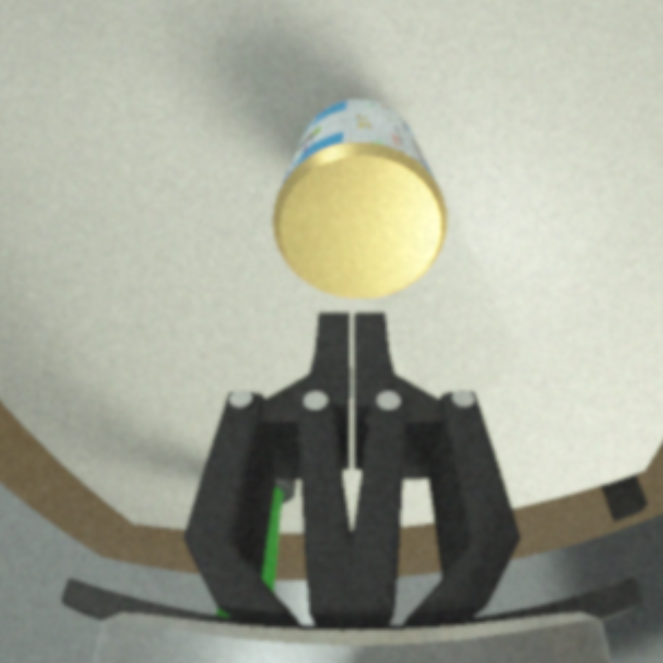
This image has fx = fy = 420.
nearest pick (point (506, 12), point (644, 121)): point (506, 12)
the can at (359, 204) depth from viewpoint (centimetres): 15.7
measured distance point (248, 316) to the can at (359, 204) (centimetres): 20.6
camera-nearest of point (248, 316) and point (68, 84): point (68, 84)
